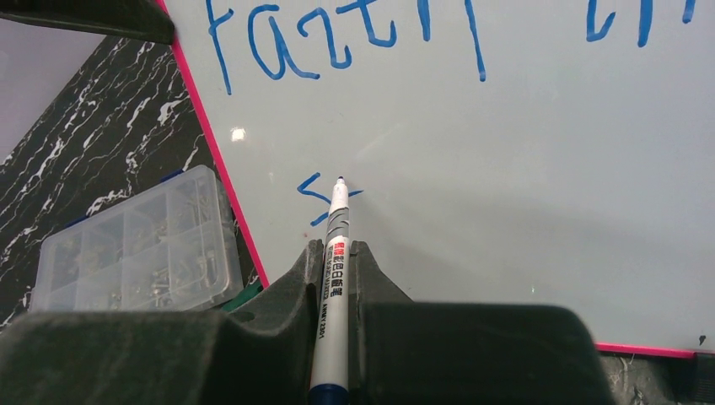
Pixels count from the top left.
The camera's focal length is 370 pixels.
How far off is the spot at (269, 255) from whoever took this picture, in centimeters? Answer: Maybe 25.9 cm.
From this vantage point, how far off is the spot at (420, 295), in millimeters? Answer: I'd say 244 mm.
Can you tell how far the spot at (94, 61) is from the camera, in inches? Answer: Looks like 23.7 in.
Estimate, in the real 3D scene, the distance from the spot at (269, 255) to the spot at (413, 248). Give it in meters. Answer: Straight line: 0.103 m.
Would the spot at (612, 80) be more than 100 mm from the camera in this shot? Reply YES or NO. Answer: YES
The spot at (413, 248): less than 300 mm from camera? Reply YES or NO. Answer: YES
